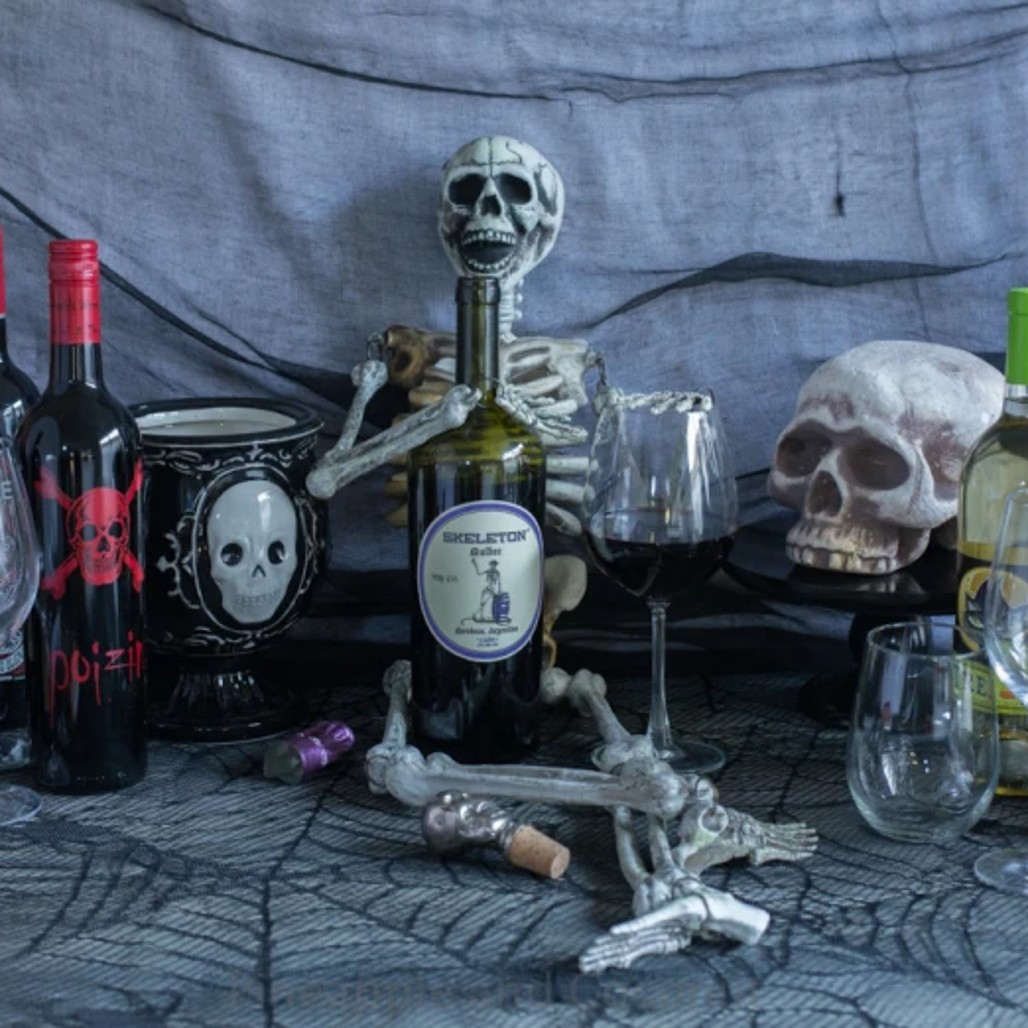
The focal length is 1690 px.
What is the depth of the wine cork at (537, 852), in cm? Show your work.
Endpoints: (509, 839), (567, 868)
Actual span ≈ 3.7 cm
Span in pixels = √((567 - 509)² + (868 - 839)²) = 65 px
Depth = focal length × actual span / span in pixels = 1690 × 3.7 / 65 = 96.2 cm
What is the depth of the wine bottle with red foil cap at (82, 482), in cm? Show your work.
Endpoints: (75, 239), (92, 790)
Actual span ≈ 34.6 cm
Span in pixels = √((92 - 75)² + (790 - 239)²) = 551 px
Depth = focal length × actual span / span in pixels = 1690 × 34.6 / 551 = 106.1 cm
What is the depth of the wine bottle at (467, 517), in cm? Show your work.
Endpoints: (473, 277), (473, 761)
Actual span ≈ 31.7 cm
Span in pixels = 761 - 277 = 484 px
Depth = focal length × actual span / span in pixels = 1690 × 31.7 / 484 = 110.7 cm
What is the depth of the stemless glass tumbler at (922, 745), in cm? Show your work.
Endpoints: (920, 621), (920, 844)
Actual span ≈ 13.0 cm
Span in pixels = 844 - 621 = 223 px
Depth = focal length × actual span / span in pixels = 1690 × 13.0 / 223 = 98.5 cm
